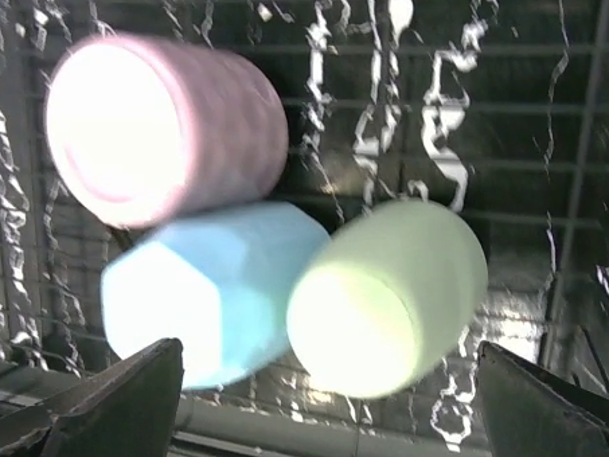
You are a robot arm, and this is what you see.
Were the mauve cup near column 167, row 128 and the green cup near column 385, row 301 swapped, would the camera then see the mauve cup near column 167, row 128 to the right or left of the green cup near column 385, row 301?

right

If the gripper closed right now aiming at the mauve cup near column 167, row 128, on which side of the gripper, from the camera's view, would the mauve cup near column 167, row 128 be left behind, right or left?

left

